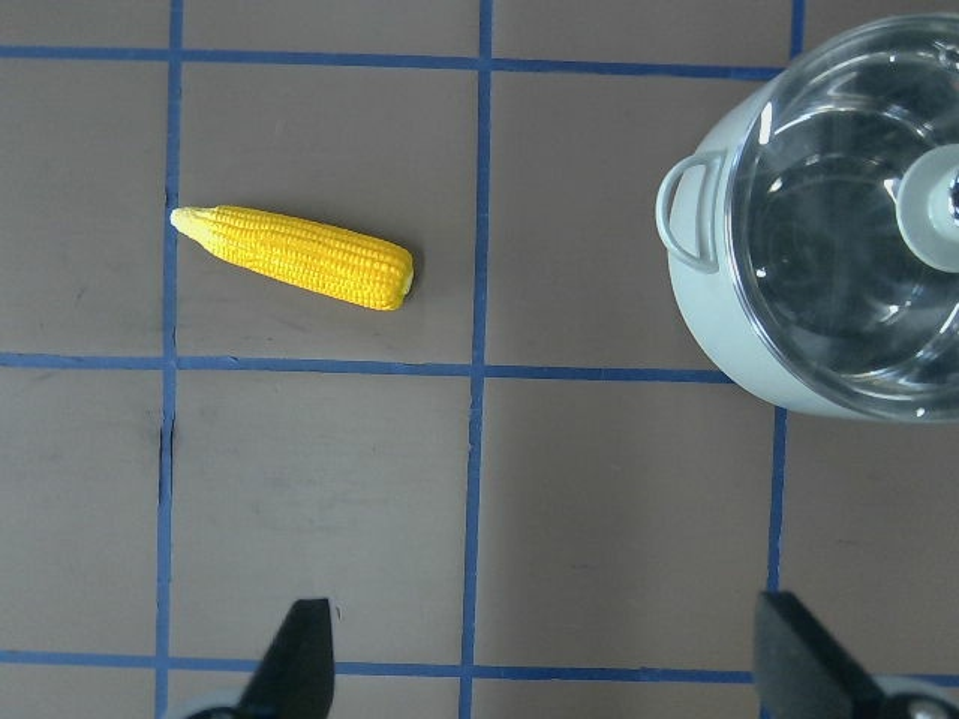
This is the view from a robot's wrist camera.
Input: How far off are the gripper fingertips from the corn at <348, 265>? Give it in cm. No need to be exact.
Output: About 37cm.
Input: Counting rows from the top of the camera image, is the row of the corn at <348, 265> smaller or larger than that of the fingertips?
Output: Smaller.
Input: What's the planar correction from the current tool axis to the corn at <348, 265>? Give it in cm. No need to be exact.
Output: 11cm left / 9cm up.
